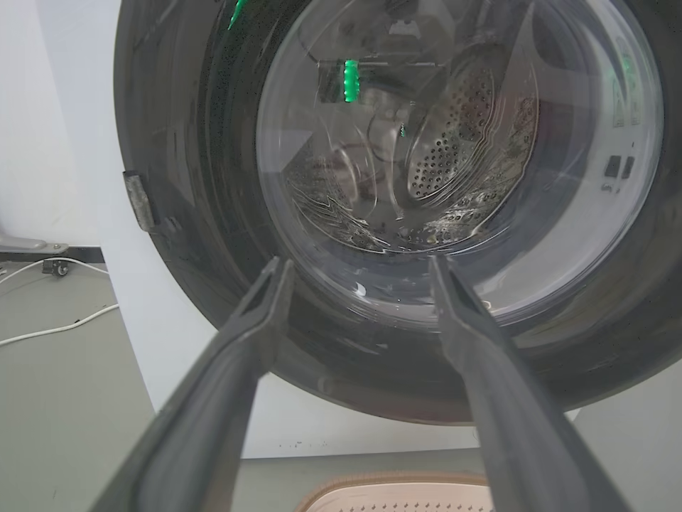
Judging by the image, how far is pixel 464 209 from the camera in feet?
1.275

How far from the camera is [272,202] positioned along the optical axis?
336 millimetres

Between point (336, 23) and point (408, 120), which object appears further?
point (408, 120)

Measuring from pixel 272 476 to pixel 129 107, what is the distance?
52.0cm

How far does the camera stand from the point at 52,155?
86.9cm

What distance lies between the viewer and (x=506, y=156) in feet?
1.171

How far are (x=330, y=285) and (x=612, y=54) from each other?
339mm

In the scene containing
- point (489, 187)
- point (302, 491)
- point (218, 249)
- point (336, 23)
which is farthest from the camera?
point (302, 491)

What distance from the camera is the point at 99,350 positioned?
749 mm

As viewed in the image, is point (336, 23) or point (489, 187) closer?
point (336, 23)

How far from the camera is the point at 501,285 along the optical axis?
0.392 m

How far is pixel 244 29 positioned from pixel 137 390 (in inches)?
25.88

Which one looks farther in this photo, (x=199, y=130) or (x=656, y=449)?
(x=656, y=449)

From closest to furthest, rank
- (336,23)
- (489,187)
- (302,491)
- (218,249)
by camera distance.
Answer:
(336,23)
(218,249)
(489,187)
(302,491)

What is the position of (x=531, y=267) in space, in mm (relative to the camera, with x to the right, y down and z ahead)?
(215, 14, 379)

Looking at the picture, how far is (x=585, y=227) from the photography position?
35.0cm

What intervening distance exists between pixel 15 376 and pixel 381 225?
76.9 centimetres

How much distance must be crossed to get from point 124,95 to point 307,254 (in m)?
0.203

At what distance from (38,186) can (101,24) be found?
0.890 m

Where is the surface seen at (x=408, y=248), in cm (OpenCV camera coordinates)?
(7.9, -0.9, 40.7)

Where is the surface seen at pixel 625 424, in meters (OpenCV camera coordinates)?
(0.530, 0.316, 0.604)

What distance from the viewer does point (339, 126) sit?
334 mm

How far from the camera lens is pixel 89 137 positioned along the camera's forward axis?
11.24 inches
